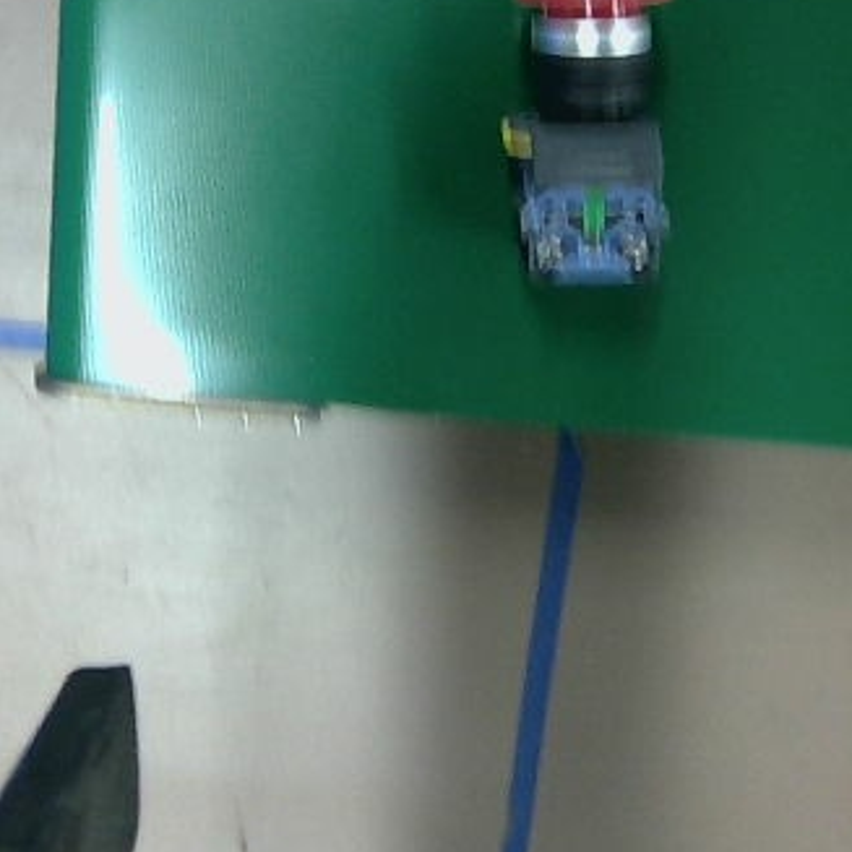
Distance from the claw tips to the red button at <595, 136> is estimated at 182 mm.
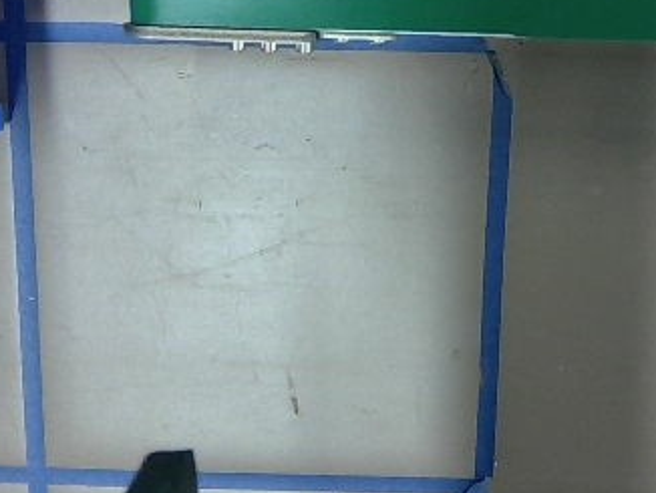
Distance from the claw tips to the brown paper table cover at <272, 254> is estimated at 330 mm.
